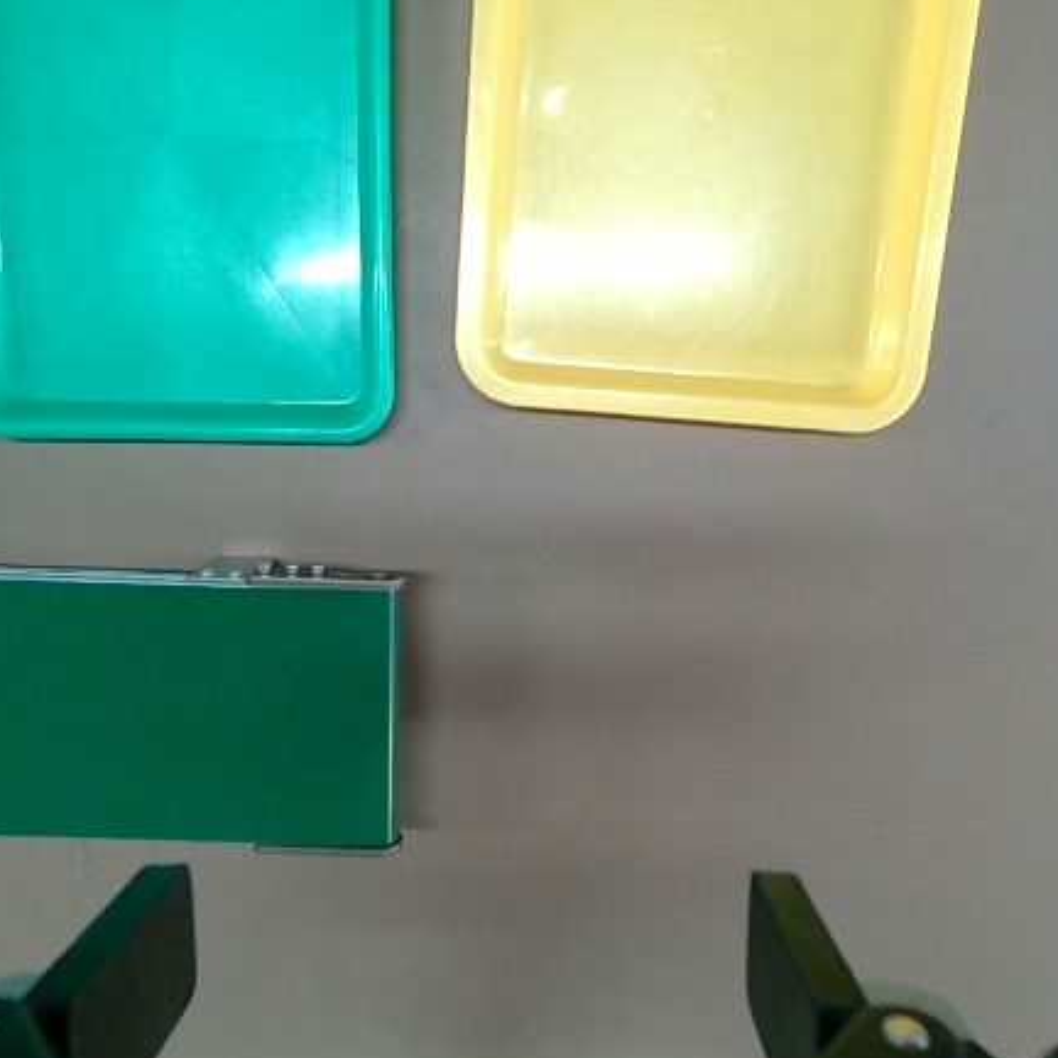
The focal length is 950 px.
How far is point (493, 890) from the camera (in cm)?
61.4
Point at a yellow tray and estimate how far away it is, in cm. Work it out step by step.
Position in the image: (713, 148)
Edges: (468, 171), (950, 197)
Size in the image = sqrt((950 - 468)**2 + (197 - 171)**2) = 483 px
Actual size ~ 26.4 cm
Depth = focal length * actual size / size in the image = 950 * 26.4 / 483 = 51.9 cm
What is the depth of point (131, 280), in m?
0.545
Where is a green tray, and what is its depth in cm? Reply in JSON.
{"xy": [157, 131], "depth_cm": 53.0}
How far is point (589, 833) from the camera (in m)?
0.608
